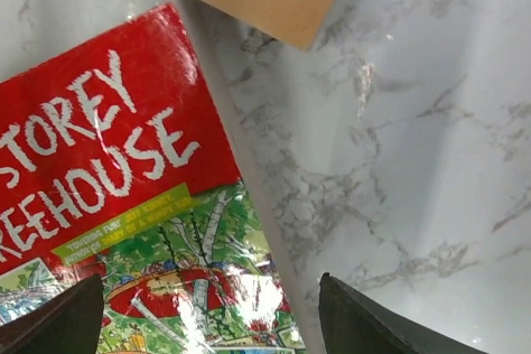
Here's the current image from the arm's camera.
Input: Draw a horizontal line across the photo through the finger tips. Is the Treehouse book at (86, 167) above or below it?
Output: In the photo, the Treehouse book at (86, 167) is above the finger tips.
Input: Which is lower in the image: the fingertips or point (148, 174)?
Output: The fingertips are lower in the image.
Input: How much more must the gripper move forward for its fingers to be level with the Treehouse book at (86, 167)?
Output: That'd be 2.3 centimetres.
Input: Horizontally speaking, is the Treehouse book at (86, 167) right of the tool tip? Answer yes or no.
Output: No
